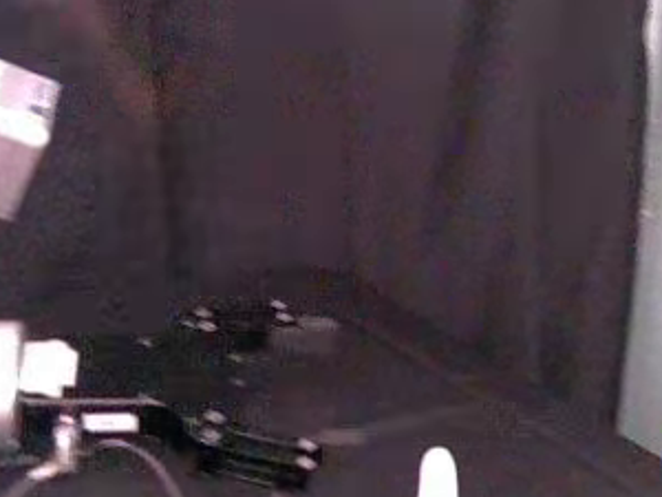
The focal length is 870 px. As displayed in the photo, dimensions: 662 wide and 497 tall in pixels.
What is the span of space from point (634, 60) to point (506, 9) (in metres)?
0.14

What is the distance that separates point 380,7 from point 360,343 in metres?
0.34

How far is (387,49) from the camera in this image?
0.88m

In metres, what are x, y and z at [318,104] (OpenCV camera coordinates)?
(-0.012, -0.147, 0.889)

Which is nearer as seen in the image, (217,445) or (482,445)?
(217,445)

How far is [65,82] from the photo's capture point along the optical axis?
31.47 inches

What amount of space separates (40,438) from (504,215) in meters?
0.65

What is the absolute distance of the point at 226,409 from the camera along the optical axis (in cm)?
40.0

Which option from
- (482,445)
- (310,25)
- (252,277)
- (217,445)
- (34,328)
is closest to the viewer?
(217,445)

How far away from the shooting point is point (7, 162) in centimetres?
30.6

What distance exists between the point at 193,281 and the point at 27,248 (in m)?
0.16

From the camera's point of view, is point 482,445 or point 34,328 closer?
point 482,445

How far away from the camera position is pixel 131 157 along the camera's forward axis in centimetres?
84.7

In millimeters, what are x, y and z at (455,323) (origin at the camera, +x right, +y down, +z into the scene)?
(142, 85, 981)

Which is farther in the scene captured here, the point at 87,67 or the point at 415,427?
the point at 87,67

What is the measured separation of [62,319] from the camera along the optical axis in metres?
0.82

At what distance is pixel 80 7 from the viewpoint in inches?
30.74

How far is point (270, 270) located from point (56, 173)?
0.795 feet

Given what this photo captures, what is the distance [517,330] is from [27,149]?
29.71 inches

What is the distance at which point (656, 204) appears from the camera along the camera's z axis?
3.024ft

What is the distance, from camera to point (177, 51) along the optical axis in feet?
2.72

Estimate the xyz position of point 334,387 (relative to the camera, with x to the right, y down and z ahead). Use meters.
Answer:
(0.003, 0.106, 0.669)

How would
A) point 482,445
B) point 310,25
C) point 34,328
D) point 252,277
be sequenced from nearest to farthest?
point 482,445 < point 34,328 < point 310,25 < point 252,277
